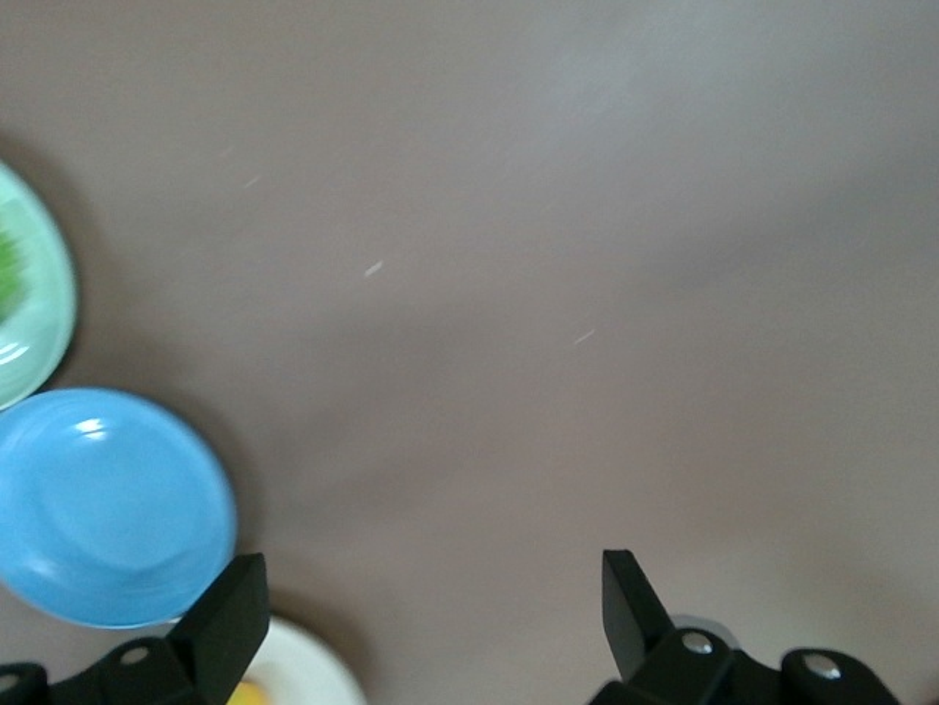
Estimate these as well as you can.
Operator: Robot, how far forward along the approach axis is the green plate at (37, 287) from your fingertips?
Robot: Roughly 0.244 meters ahead of the tips.
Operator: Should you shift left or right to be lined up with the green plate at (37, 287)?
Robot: Left.
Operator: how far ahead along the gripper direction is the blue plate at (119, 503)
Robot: 0.264 meters or so.
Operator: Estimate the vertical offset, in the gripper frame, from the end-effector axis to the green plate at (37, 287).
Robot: 0.080 meters up relative to the gripper axis.
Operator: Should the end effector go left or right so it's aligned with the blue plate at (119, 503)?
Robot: Confirmed: left.
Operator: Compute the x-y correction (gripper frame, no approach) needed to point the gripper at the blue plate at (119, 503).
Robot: Go 0.259 meters left and 0.085 meters down.
